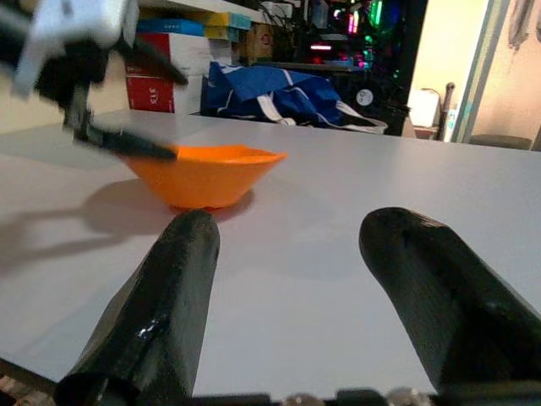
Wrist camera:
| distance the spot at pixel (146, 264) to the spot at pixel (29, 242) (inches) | 12 |
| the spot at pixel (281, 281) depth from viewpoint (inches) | 10 |
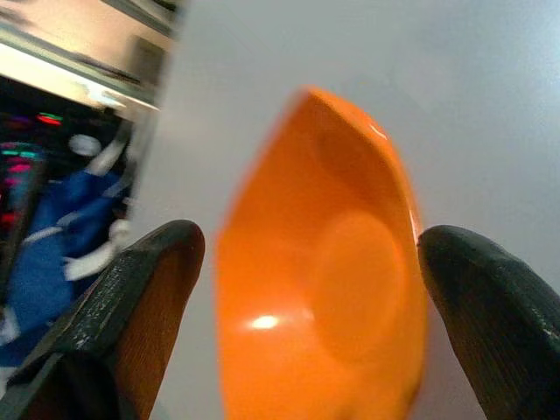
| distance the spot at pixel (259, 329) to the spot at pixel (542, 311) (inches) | 8 |
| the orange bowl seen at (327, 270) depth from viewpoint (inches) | 9 |
